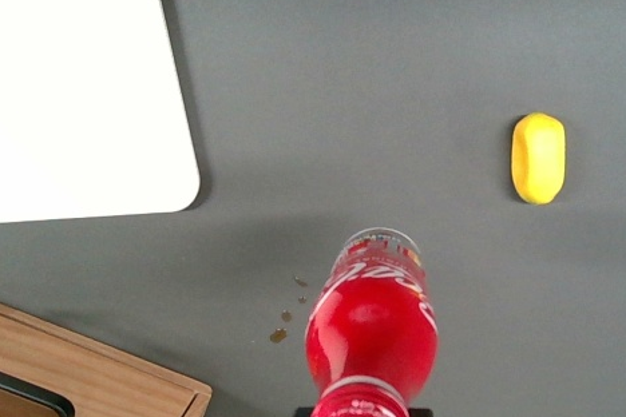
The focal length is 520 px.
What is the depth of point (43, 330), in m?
0.56
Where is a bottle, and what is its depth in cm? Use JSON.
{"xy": [368, 342], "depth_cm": 16.7}
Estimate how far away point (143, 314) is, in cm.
57.0
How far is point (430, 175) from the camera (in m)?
0.50
